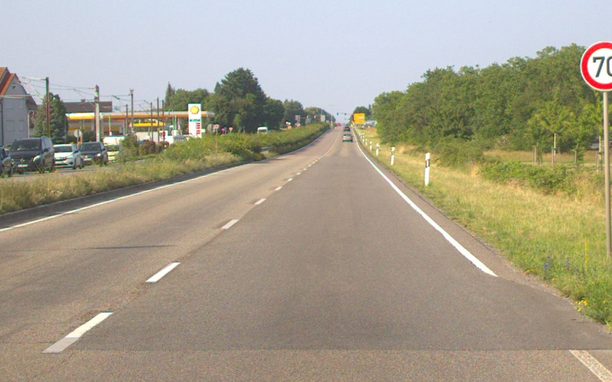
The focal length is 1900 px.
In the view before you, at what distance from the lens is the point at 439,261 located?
23.3 meters

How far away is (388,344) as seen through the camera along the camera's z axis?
13.8m

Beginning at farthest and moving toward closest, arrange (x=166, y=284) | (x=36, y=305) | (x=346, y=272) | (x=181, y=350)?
(x=346, y=272) → (x=166, y=284) → (x=36, y=305) → (x=181, y=350)

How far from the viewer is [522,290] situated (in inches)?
750

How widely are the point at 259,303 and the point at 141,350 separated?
3.93 metres

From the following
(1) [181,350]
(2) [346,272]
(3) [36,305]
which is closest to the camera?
(1) [181,350]

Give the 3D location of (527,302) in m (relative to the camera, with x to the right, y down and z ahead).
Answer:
(2.05, 1.03, 17.54)

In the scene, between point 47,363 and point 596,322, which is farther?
point 596,322

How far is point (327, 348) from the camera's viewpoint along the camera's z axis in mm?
13707

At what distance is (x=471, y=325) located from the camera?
15669 mm

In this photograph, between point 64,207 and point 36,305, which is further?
point 64,207

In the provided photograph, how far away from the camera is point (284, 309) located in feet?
55.4

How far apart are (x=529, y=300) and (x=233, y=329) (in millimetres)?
3794

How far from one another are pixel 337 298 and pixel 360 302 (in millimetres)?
602

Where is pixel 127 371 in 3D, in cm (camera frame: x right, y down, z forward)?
(-116, 117, 1241)

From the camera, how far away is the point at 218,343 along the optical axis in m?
14.0

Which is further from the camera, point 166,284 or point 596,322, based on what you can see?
point 166,284

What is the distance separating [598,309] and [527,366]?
7.80 feet

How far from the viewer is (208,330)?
591 inches

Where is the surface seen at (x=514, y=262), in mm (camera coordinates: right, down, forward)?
(2555, 876, 23166)

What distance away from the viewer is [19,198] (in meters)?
35.4

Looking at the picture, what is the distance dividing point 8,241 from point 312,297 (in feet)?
34.0

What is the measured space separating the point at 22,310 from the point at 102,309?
27.0 inches
